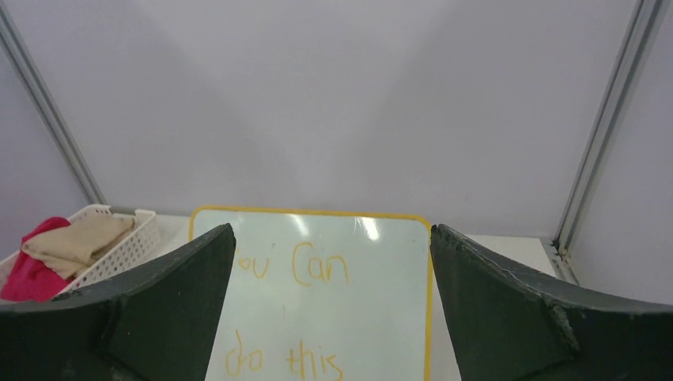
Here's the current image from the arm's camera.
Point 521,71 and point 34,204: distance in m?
1.090m

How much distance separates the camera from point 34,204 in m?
0.807m

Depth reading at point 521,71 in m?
0.601m

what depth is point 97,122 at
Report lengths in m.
0.824m

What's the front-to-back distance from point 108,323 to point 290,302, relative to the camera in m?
0.395m

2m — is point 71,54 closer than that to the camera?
Yes

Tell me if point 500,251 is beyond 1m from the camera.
No

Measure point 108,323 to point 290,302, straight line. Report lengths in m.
0.414m

